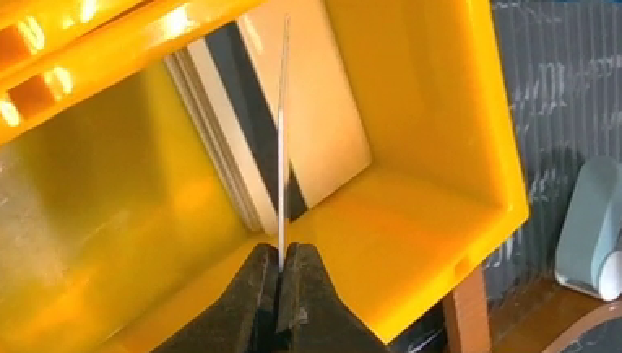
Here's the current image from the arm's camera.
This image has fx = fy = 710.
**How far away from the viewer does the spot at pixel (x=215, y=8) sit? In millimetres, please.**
The spot at pixel (x=215, y=8) sits about 149 millimetres away.

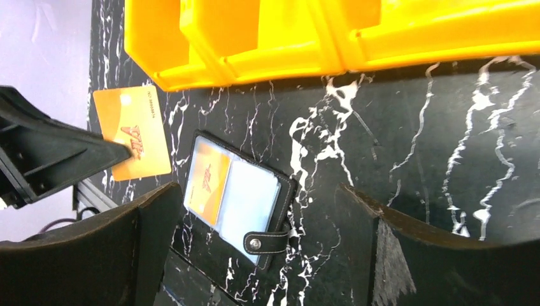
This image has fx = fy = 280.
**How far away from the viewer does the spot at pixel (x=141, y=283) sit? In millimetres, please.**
The spot at pixel (x=141, y=283) sits about 103 millimetres away.

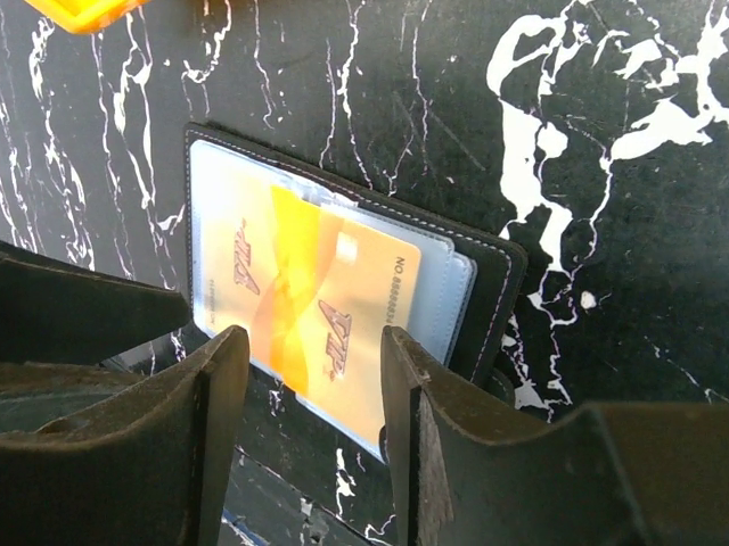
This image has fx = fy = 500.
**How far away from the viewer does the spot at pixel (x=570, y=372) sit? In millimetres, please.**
The spot at pixel (x=570, y=372) sits about 145 millimetres away.

